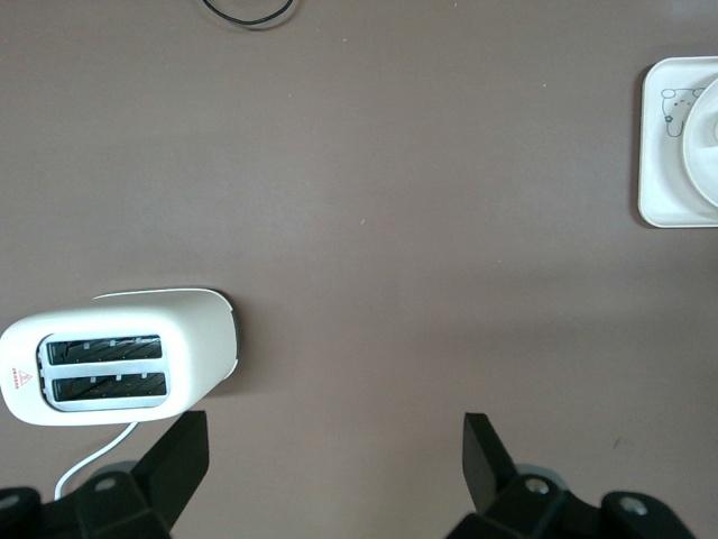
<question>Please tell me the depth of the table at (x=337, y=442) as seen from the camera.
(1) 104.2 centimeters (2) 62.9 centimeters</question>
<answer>(2) 62.9 centimeters</answer>
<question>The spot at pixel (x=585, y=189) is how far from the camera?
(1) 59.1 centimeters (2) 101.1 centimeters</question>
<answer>(1) 59.1 centimeters</answer>
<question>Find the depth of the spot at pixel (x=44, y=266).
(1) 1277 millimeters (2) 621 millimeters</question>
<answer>(2) 621 millimeters</answer>
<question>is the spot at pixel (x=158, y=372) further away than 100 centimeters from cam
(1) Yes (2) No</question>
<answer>(2) No</answer>
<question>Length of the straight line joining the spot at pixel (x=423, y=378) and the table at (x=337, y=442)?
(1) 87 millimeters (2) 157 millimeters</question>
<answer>(2) 157 millimeters</answer>
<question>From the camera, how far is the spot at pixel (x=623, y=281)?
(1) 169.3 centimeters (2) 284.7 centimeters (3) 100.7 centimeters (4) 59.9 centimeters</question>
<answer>(4) 59.9 centimeters</answer>
